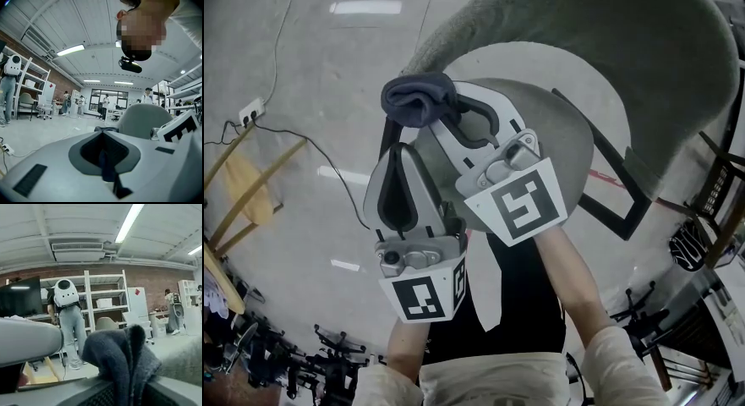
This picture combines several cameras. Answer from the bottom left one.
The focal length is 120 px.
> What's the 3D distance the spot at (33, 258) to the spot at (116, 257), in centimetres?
264.9 centimetres.
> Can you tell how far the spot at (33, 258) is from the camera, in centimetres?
366.3 centimetres.
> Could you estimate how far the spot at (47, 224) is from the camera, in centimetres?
242.0 centimetres.
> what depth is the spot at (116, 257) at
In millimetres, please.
3657 millimetres.
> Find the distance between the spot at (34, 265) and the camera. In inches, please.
142.0 inches.
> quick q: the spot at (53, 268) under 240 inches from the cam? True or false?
True.
